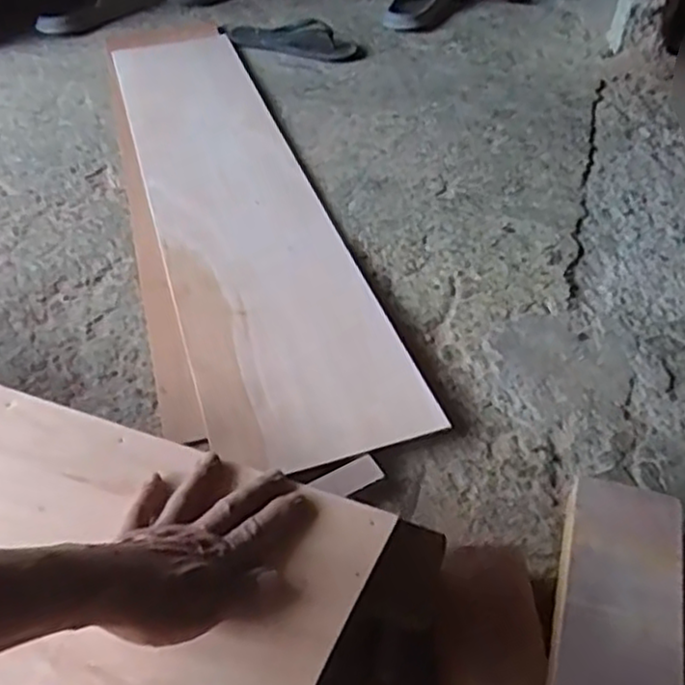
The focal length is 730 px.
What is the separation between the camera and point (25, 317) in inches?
33.33

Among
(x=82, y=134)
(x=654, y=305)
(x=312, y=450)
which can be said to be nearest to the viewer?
(x=312, y=450)

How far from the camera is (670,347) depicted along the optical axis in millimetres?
805

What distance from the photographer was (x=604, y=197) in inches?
40.11

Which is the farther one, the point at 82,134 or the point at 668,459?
the point at 82,134

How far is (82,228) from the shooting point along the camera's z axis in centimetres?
97.4

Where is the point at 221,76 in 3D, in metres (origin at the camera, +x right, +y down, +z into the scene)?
(-0.201, -0.440, 1.194)

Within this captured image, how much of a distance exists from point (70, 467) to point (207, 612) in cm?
18.9

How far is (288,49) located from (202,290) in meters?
0.703

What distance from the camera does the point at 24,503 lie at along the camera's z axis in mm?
538

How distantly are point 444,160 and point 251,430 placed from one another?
574 mm

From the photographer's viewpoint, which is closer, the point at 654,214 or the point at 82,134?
the point at 654,214

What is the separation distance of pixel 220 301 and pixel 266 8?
3.210 feet

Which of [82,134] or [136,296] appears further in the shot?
[82,134]

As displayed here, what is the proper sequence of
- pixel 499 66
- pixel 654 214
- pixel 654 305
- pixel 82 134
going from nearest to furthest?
pixel 654 305 < pixel 654 214 < pixel 82 134 < pixel 499 66

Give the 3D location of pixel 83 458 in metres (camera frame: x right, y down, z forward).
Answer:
(-0.206, 0.092, 0.574)

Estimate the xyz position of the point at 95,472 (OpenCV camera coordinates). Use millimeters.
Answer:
(-191, 101, 562)

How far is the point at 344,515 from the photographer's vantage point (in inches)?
21.07

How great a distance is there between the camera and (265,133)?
42.35 inches

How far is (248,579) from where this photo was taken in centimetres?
48.7

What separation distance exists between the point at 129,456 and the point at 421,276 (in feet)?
1.471

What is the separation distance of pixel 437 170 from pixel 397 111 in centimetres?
18.7

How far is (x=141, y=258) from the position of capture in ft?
3.022
